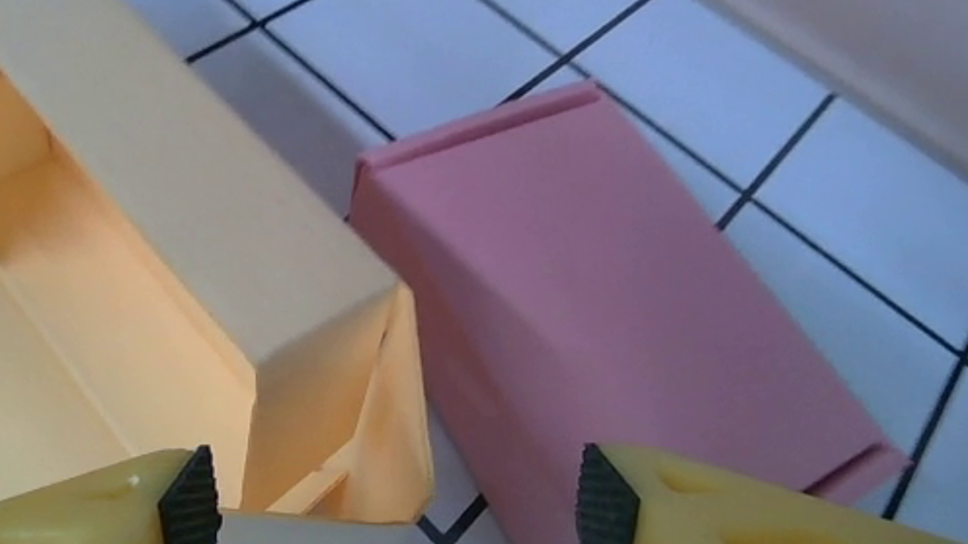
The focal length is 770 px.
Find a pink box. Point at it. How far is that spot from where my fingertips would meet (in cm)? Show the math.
Where the fingertips would meet: at (399, 489), depth ~ 9.3 cm
Pink box: at (617, 314), depth ~ 23.1 cm
Ahead = object depth - fingertip depth = 23.1 - 9.3 = 13.8 cm
Right of the fingertips ~ 6.9 cm
Down from the fingertips ~ -0.1 cm
Straight-line distance = sqrt(ahead**2 + right**2 + down**2) = sqrt(13.8**2 + 6.9**2 + (-0.1)**2) = 15.4 cm
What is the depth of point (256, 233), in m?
0.148
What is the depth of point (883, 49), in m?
0.384
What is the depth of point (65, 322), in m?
0.244
